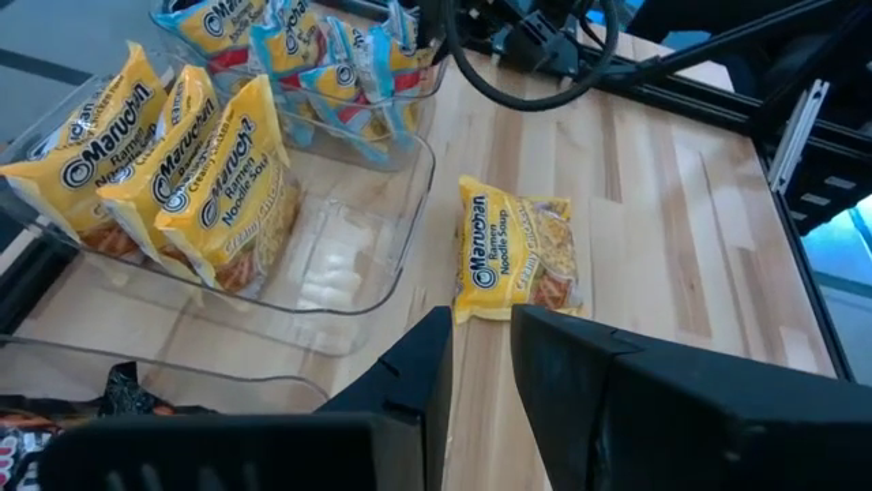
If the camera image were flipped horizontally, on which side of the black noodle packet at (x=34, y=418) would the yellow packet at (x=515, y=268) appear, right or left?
left
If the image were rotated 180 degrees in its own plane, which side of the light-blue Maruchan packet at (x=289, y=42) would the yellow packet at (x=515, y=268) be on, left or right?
left
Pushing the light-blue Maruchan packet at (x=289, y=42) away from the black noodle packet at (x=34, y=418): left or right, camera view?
right
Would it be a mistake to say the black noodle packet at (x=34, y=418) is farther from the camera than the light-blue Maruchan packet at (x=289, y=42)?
yes
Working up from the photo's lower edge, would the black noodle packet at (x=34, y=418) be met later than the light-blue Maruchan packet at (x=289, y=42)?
no
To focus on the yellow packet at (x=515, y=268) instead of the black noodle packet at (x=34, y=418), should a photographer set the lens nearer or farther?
farther
